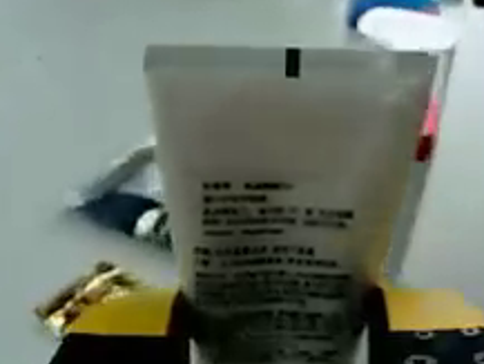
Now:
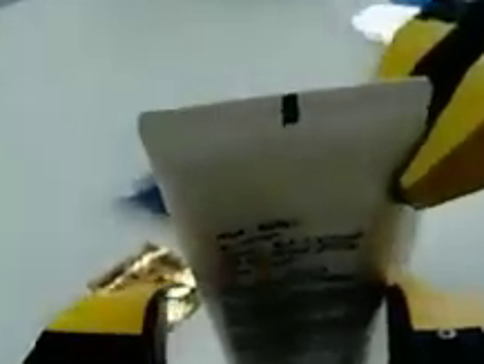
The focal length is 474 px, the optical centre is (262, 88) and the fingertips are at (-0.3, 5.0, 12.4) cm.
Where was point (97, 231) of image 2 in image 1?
[45, 246]
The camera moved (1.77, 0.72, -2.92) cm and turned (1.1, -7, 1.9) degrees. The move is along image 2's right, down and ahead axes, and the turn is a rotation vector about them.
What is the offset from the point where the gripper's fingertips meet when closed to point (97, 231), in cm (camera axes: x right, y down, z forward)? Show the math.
In image 1: (45, 246)
Lens distortion: too large to triangulate
Estimated depth ≈ 32.5 cm
Right of the camera ≈ -12.2 cm
Down from the camera ≈ 10.6 cm
Offset = (right, down, depth) − fingertips = (-12.2, 10.6, 32.5) − (-0.3, 5.0, 12.4) = (-11.9, 5.6, 20.1) cm
Would the fingertips close on that exact spot? no
